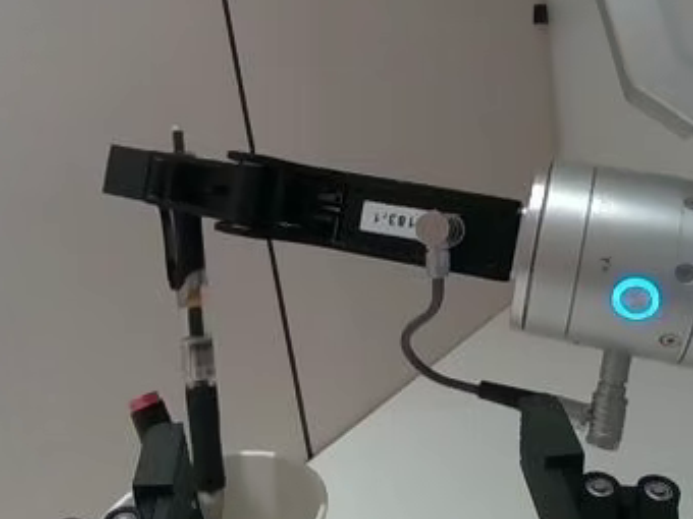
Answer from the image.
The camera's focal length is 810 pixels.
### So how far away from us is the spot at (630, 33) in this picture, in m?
0.248 m

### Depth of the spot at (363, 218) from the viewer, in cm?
25.7 cm

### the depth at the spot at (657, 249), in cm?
23.4 cm

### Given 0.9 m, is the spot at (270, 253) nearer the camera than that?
yep

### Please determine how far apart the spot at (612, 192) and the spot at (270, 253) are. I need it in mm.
306 mm

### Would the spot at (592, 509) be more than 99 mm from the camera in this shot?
yep

